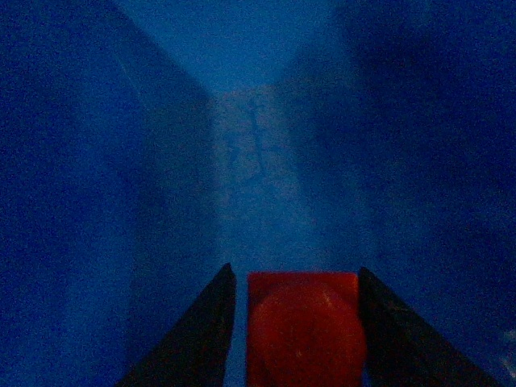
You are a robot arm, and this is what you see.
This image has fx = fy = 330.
how far ahead along the gripper direction is the dim blue bin at [97, 202]
Measure in centimeters. Leave out the unit.
Answer: 13
Please tell me the depth of the red block at [302, 330] as seen from the camera. Measure in centimeters. Leave out the unit.
Answer: 8
Test item: indicate whether the dim blue bin at [97, 202] is located left or right of the gripper.
Answer: left
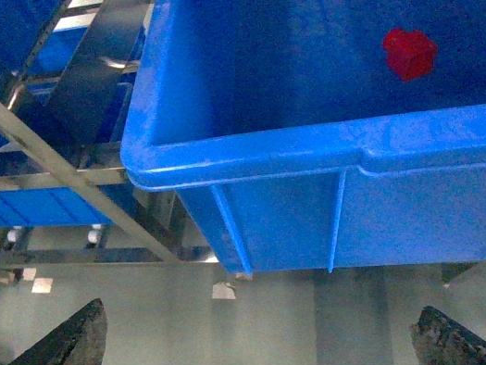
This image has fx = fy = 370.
how far ahead along the gripper direction is the red block
Measure in centimeters. Leave out the unit.
Answer: 35
Test item: indicate whether the red block is located left or right of the gripper.
Answer: right
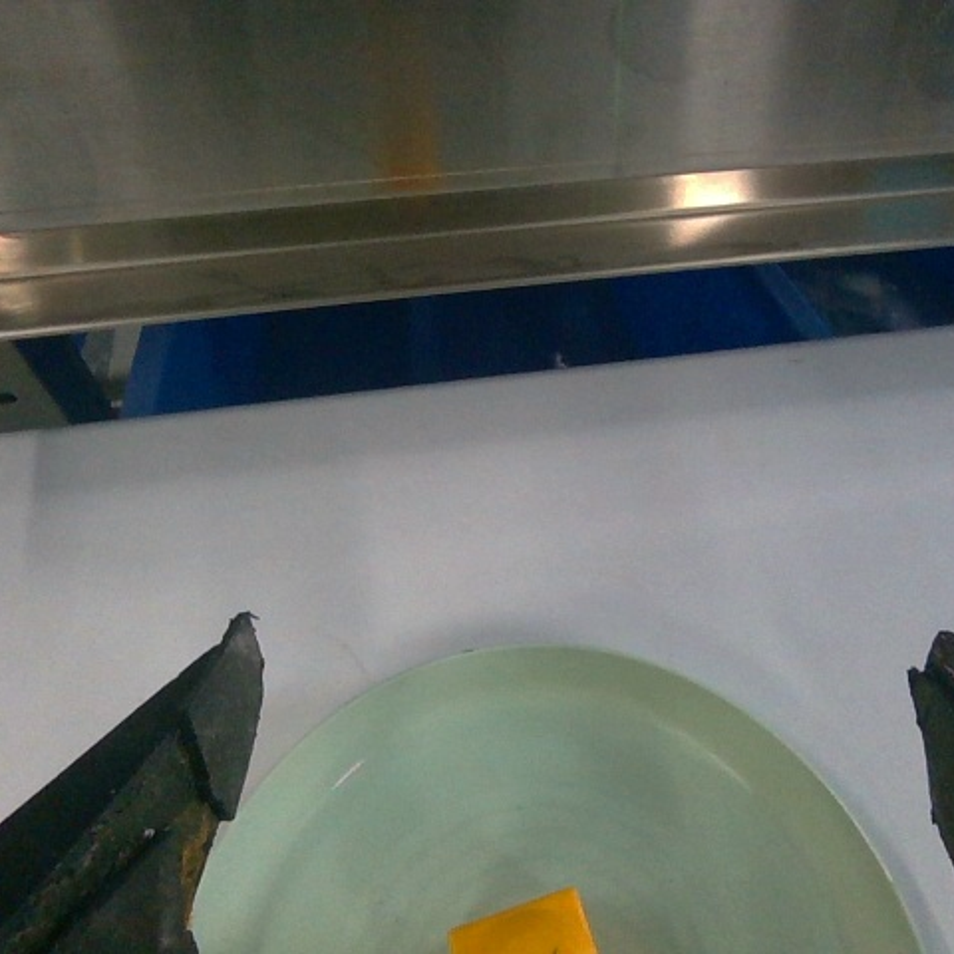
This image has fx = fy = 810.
how far ahead along the gripper direction is the green dish at [694, 795]
Measure in centimeters. Leave out the unit.
Answer: 7
Test item: indicate whether the green dish at [694, 795] is located left or right of the gripper.
Answer: right
